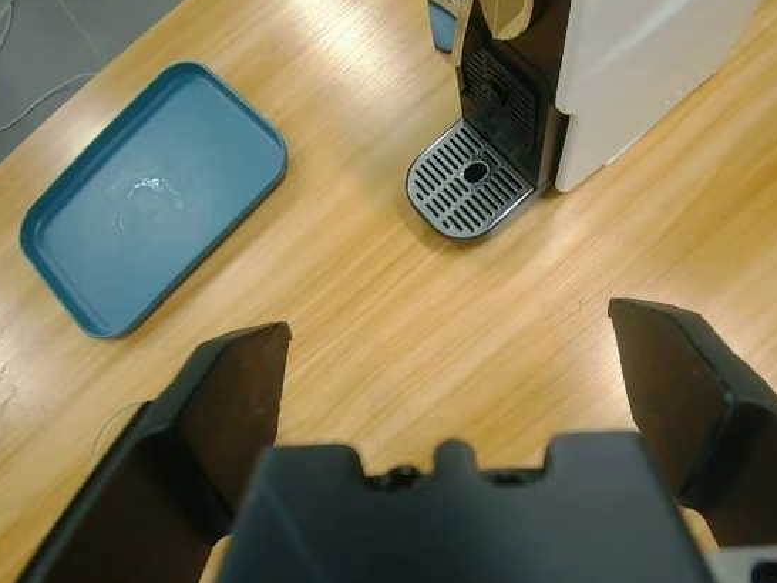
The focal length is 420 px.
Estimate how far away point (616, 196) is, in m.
0.333
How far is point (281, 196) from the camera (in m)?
0.367
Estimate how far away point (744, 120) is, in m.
0.330
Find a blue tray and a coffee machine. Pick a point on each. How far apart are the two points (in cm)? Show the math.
Blue tray: pixel (165, 182), depth ≈ 38.0 cm
Coffee machine: pixel (571, 68), depth ≈ 20.3 cm
Offset across the image ≈ 31.7 cm
Depth offset = 38.0 - 20.3 = 17.7 cm
Total distance = √(offset across the image² + depth offset²) = √(31.7² + 17.7²) = 36.3 cm
